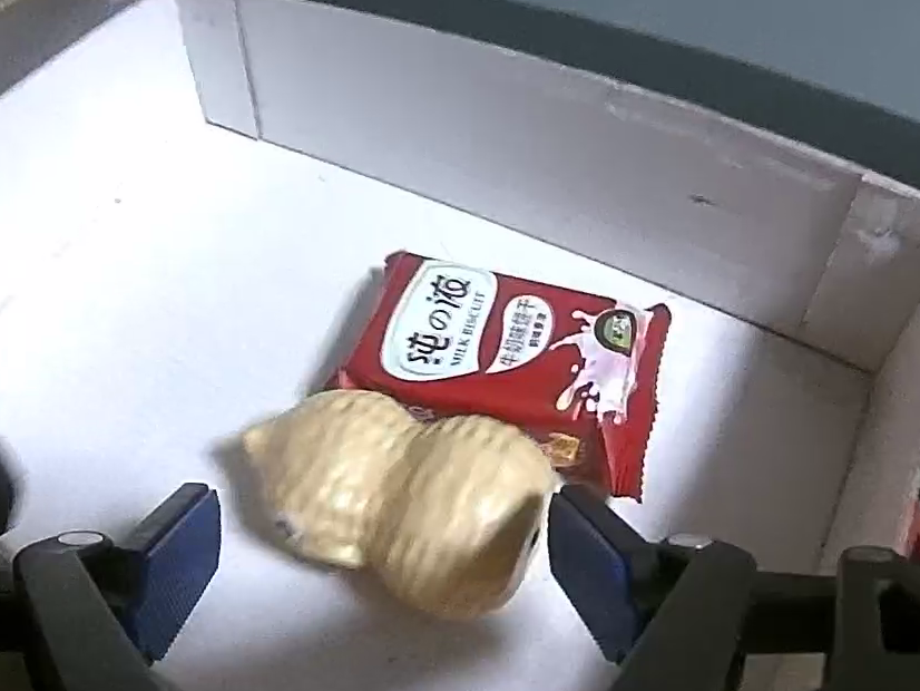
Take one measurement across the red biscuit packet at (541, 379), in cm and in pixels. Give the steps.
Physical span: about 7.8 cm
Edge pixels: (357, 341), (655, 404)
Span in pixels = sqrt((655 - 357)^2 + (404 - 341)^2) = 305 px
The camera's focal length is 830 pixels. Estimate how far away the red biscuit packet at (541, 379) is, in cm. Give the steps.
Depth = focal length * physical span / span in pixels = 830 * 7.8 / 305 = 21.2 cm
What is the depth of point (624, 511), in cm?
20.0
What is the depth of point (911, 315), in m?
0.192
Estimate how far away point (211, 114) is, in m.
0.322
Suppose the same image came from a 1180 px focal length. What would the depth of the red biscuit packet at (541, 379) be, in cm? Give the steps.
Depth = focal length * physical span / span in pixels = 1180 * 7.8 / 305 = 30.2 cm
